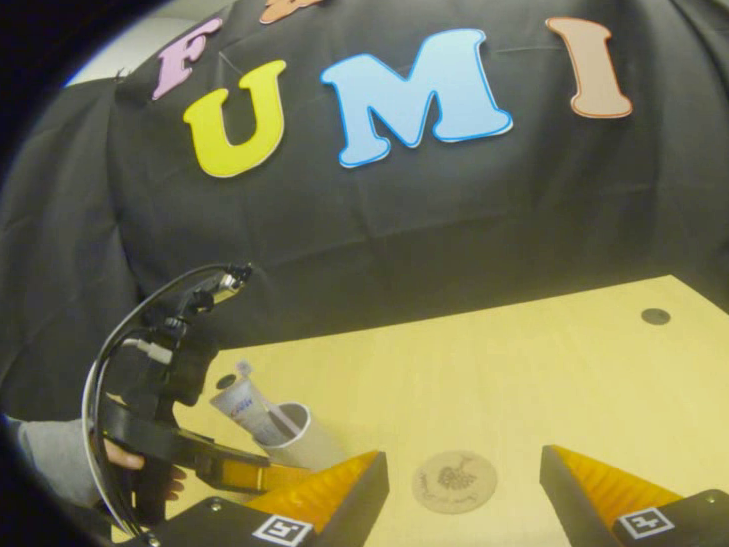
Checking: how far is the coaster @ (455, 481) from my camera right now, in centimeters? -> 25.3 cm from the camera.
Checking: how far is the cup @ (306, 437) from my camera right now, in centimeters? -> 29.0 cm from the camera.
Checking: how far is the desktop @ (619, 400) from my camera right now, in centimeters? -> 26.0 cm from the camera.
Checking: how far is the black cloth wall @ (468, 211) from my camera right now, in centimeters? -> 61.4 cm from the camera.
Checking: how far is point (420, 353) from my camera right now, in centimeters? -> 52.2 cm from the camera.
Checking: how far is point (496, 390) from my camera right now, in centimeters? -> 36.9 cm from the camera.
